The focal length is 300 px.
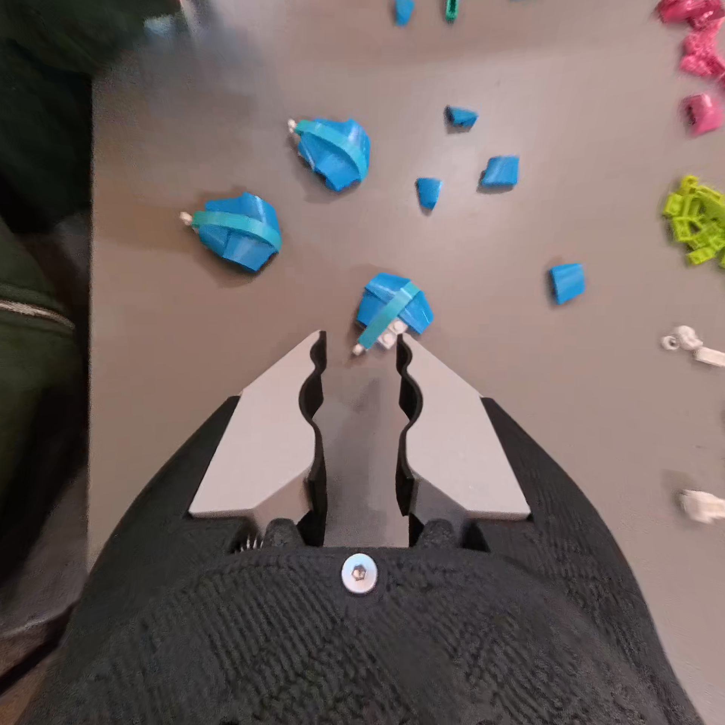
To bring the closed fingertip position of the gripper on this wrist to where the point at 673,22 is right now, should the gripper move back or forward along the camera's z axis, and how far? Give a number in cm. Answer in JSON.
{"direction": "forward", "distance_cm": 8.0}

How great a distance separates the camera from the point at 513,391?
176 mm

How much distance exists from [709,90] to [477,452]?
35.3 cm

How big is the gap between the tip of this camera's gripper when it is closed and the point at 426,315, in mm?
41

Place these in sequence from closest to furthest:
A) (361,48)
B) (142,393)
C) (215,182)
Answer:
(142,393) < (215,182) < (361,48)

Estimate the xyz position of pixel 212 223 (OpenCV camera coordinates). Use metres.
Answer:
(-0.080, -0.074, 0.161)

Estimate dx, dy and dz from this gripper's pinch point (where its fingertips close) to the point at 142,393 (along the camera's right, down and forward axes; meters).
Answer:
(-0.115, 0.030, 0.005)

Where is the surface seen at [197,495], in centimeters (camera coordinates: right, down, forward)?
(-3.6, 2.9, 6.6)

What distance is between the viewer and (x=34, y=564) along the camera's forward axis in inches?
9.25

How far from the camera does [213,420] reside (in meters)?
0.086

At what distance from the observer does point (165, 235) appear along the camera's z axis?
17.3 centimetres

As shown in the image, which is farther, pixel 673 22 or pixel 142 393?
pixel 673 22

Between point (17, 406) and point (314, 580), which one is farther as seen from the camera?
point (17, 406)

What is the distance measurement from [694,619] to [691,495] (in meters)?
0.064

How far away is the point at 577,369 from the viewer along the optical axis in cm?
18.1

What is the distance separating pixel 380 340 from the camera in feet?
0.560

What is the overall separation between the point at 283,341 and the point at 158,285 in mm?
75

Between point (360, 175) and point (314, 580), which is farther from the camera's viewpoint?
point (360, 175)

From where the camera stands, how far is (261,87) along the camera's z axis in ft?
0.636

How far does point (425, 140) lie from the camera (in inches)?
7.80

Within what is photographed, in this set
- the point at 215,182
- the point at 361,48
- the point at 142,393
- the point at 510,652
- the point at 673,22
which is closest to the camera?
the point at 510,652

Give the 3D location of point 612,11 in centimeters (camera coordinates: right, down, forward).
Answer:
(18.9, -26.5, 23.0)

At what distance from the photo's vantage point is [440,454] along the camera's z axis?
0.248 ft

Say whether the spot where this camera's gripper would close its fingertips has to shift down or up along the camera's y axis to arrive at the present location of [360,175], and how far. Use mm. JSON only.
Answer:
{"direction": "up", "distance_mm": 99}

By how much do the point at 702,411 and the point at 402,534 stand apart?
0.194m

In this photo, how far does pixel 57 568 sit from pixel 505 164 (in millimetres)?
445

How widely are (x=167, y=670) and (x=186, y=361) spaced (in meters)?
0.146
